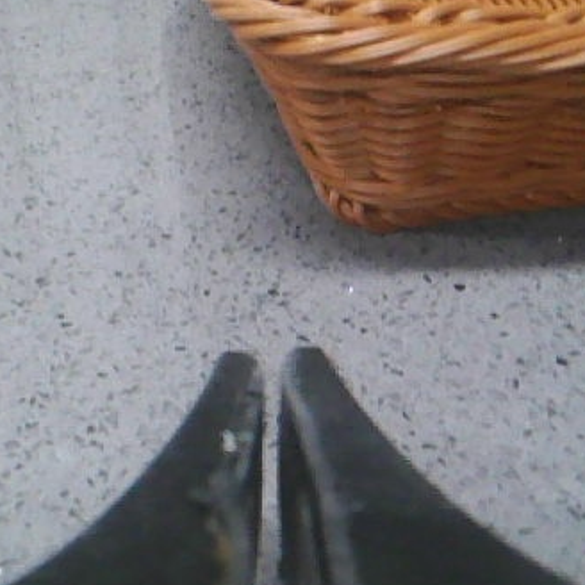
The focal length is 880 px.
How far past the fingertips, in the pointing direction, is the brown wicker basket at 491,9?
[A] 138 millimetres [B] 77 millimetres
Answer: [B]
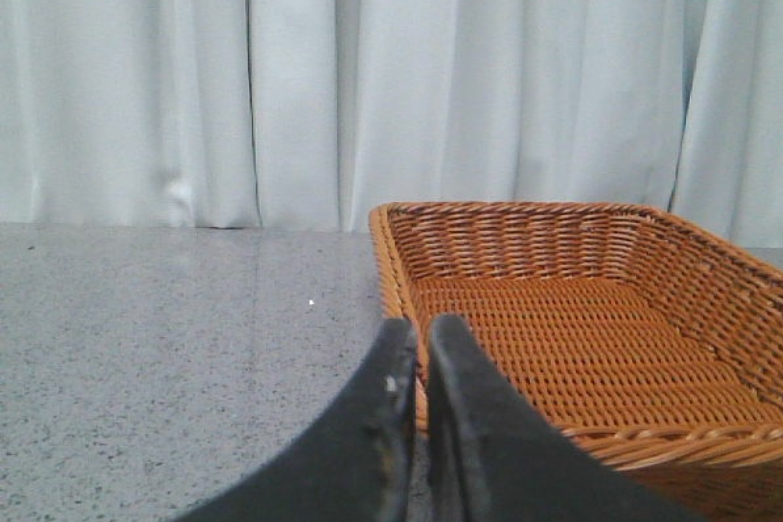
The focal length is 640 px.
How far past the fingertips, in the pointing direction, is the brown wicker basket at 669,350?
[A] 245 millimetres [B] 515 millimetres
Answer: [A]
